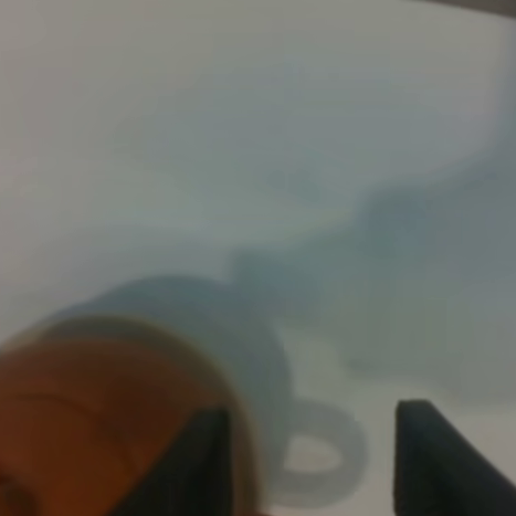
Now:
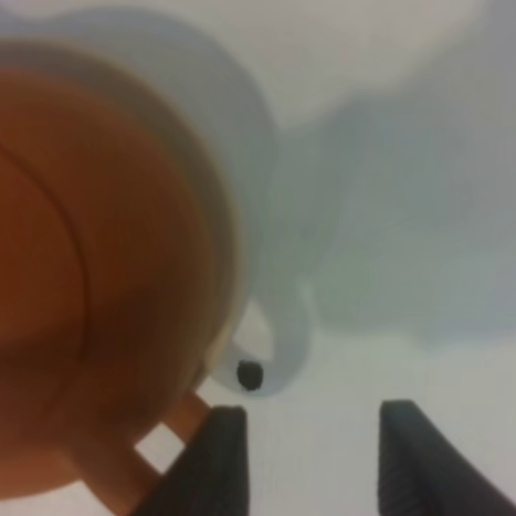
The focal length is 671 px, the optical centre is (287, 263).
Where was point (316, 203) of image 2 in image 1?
[341, 415]
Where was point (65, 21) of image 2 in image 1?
[141, 287]
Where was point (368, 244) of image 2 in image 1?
[387, 448]
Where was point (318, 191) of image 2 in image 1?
[342, 405]
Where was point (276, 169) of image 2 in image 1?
[306, 389]
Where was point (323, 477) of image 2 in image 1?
out of view
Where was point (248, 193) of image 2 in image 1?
[284, 411]
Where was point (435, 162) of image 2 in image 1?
[436, 376]
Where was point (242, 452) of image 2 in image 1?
on the gripper
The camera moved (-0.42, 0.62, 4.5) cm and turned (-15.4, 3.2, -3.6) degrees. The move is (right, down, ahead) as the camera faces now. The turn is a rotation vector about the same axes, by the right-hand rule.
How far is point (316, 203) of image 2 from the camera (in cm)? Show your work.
Match in image 1: (341, 415)
Lens distortion: small
Without the rotation = (341, 415) rotated by (15.4, -3.2, 3.6) degrees = (299, 234)
Parallax in y = 234 − 203 = 31 px
Pixels from centre = 234 − 263 = -29 px
Depth = (focal length × move down − pixels from centre × move ahead) ÷ parallax = (671 × 0.62 − (-29) × 4.5) ÷ 31 = (416.02 − (-130.5)) ÷ 31 = 546.52 ÷ 31 = 17.6 cm
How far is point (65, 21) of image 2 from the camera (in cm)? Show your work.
Match in image 1: (141, 287)
Lens distortion: small
Without the rotation = (141, 287) rotated by (15.4, -3.2, 3.6) degrees = (101, 92)
Parallax in y = 92 − 21 = 71 px
Pixels from centre = 92 − 263 = -171 px
Depth = (focal length × move down − pixels from centre × move ahead) ÷ parallax = (671 × 0.62 − (-171) × 4.5) ÷ 71 = (416.02 − (-769.5)) ÷ 71 = 1185.52 ÷ 71 = 16.7 cm
